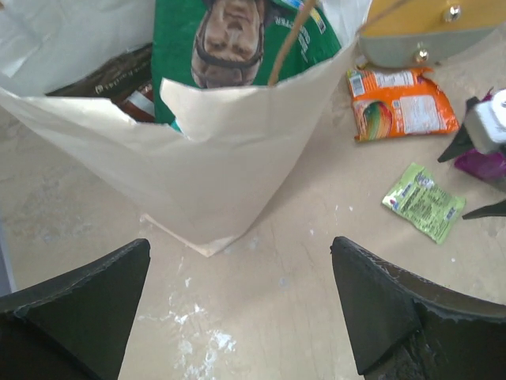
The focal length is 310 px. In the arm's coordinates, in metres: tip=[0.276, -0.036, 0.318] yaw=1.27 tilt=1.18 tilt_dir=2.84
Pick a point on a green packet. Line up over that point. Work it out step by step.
Green packet: pixel (238, 40)
Going straight down, the gripper lands at: (249, 285)
Error right in the picture ≈ -0.009 m
Error up in the picture ≈ 0.226 m
Picture right, in the arm's axes = (cos(yaw), sin(yaw)) = (cos(1.27), sin(1.27)) = (0.296, 0.955)
Picture up, in the arm's axes = (-sin(yaw), cos(yaw)) = (-0.955, 0.296)
Move = error right · picture right + error up · picture up = -0.009 · (0.296, 0.955) + 0.226 · (-0.955, 0.296) = (-0.218, 0.058) m
Goal = tip + move = (0.276, -0.036) + (-0.218, 0.058) = (0.058, 0.022) m
Distance to move = √((-0.218)² + 0.058²) = 0.226 m
Lined up to begin with (within 0.02 m)? 0.226 ≥ 0.02, so no
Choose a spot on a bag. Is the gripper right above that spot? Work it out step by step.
Bag: pixel (230, 158)
Going straight down, the gripper lands at: (249, 285)
Error right in the picture ≈ -0.012 m
Error up in the picture ≈ 0.081 m
Picture right, in the arm's axes = (cos(yaw), sin(yaw)) = (cos(1.27), sin(1.27)) = (0.296, 0.955)
Picture up, in the arm's axes = (-sin(yaw), cos(yaw)) = (-0.955, 0.296)
Move = error right · picture right + error up · picture up = -0.012 · (0.296, 0.955) + 0.081 · (-0.955, 0.296) = (-0.081, 0.013) m
Goal = tip + move = (0.276, -0.036) + (-0.081, 0.013) = (0.195, -0.023) m
Distance to move = √((-0.081)² + 0.013²) = 0.082 m
Lined up (within 0.02 m)? 0.082 ≥ 0.02, so no
